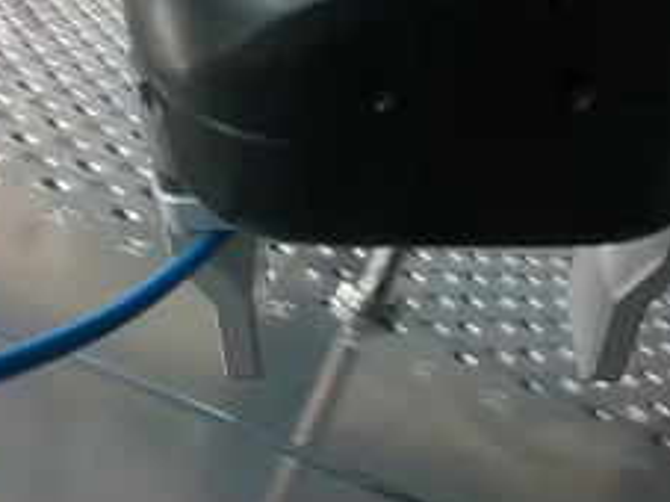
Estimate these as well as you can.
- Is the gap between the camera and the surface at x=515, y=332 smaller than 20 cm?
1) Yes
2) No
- 2) No
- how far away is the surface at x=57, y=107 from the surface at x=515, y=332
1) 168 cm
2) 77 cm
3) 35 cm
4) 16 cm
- 4) 16 cm
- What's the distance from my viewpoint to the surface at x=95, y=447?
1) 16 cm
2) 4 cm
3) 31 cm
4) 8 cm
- 1) 16 cm
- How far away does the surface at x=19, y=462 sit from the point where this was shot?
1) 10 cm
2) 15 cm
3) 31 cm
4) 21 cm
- 2) 15 cm
